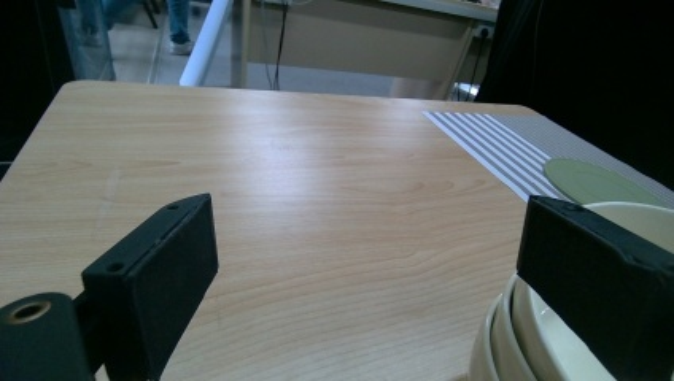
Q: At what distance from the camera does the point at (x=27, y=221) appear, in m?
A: 0.242
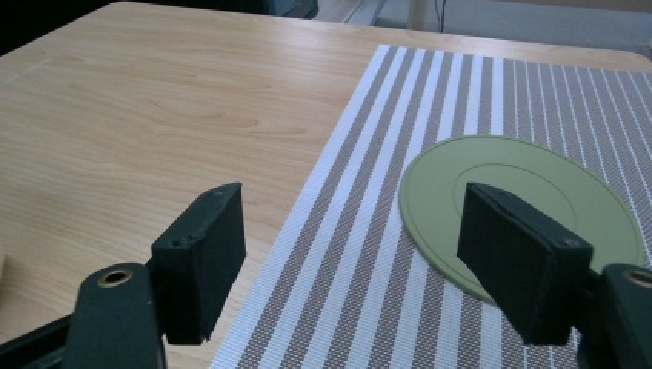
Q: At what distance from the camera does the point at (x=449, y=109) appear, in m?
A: 0.330
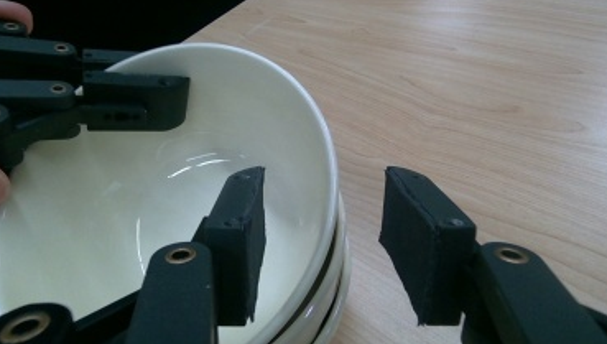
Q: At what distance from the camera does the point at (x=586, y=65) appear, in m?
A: 0.286
